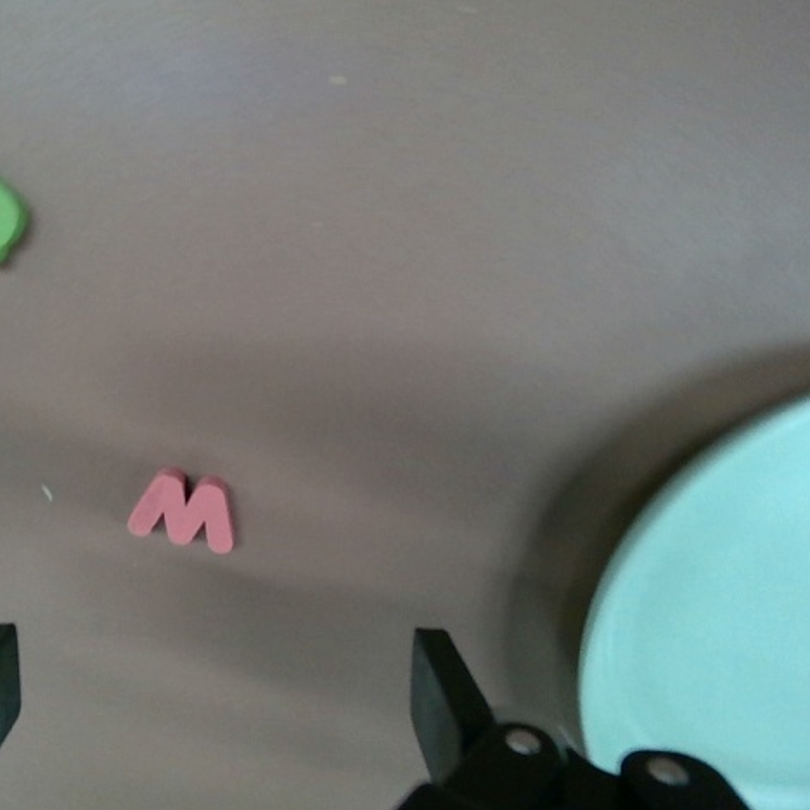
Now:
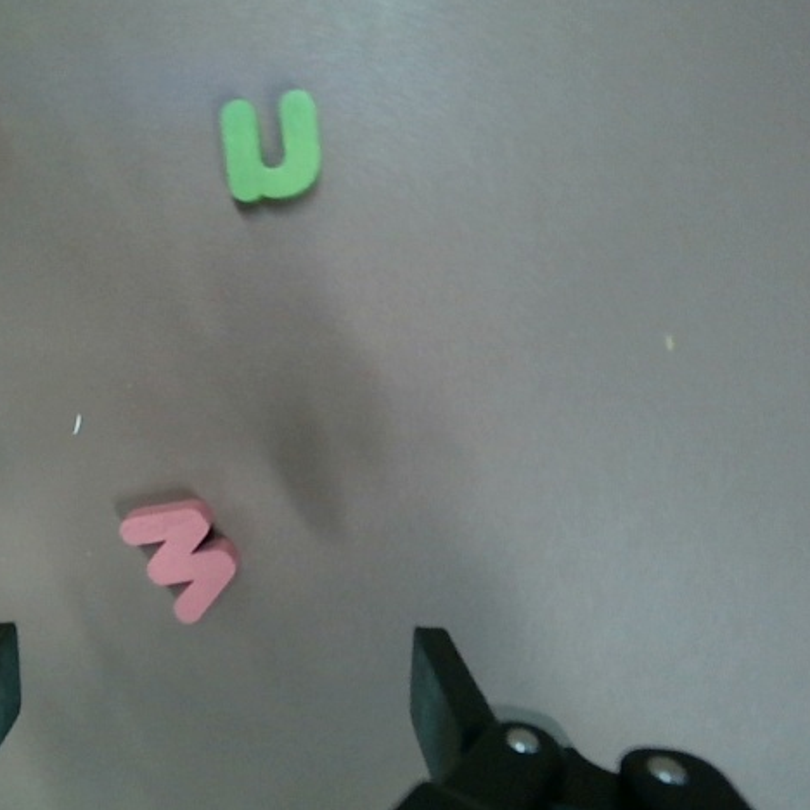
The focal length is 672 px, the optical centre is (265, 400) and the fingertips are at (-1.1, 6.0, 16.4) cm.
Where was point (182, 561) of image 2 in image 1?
[186, 515]
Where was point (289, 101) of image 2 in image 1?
out of view
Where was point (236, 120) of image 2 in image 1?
out of view
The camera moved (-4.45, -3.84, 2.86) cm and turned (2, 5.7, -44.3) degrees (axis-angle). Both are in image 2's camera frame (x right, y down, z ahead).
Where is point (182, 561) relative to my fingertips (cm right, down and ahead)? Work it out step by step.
Same point in image 1: (186, 515)
Lens distortion: small
With the camera's turn undone = (186, 515) rotated by (-2, -5.7, 44.3) degrees = (54, 424)
Shift in y = 424 - 561 = -137 px
Pixels from centre = 424 - 400 = 24 px
Depth = (focal length * move down - pixels from centre * move ahead) / shift = (672 * (-3.84) - 24 * 2.86) / (-137) = (-2580.48 - 68.64) / (-137) = -2649.12 / (-137) = 19.3 cm
Right of the camera = (x - centre x) * depth / focal length = (182 - 265) * 19.3 / 672 = -2.4 cm
Down from the camera = (y - centre y) * depth / focal length = (561 - 400) * 19.3 / 672 = 4.6 cm
From the fingertips = (right, down, depth) - fingertips = (-2.4, 4.6, 19.3) - (-1.1, 6.0, 16.4) = (-1.3, -1.4, 2.9) cm
Between the fingers? no
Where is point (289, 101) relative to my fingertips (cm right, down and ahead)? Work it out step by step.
Same point in image 1: out of view, so can't triangulate
Depth by eye ~ 16.3 cm
Right of the camera = (x - centre x) * depth / focal length = (289 - 265) * 16.3 / 672 = 0.6 cm
Down from the camera = (y - centre y) * depth / focal length = (101 - 400) * 16.3 / 672 = -7.3 cm
From the fingertips = (right, down, depth) - fingertips = (0.6, -7.3, 16.3) - (-1.1, 6.0, 16.4) = (1.7, -13.3, -0.1) cm
Between the fingers? no
